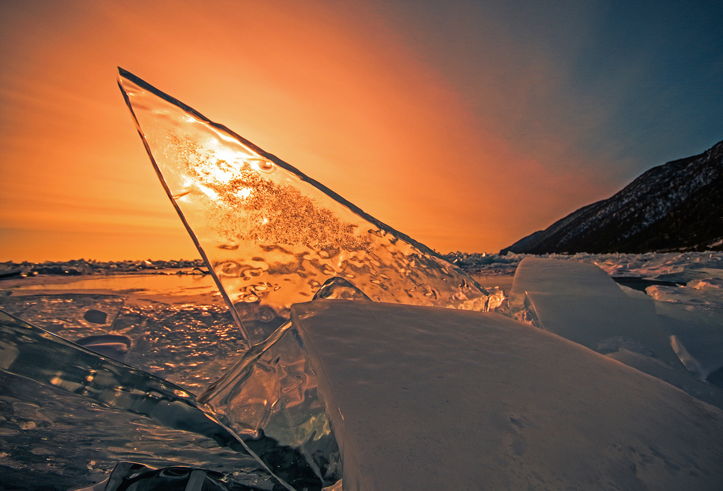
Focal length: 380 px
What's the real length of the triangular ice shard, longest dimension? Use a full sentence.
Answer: Tip to tip, the triangular ice shard measures about 90.0 cm.
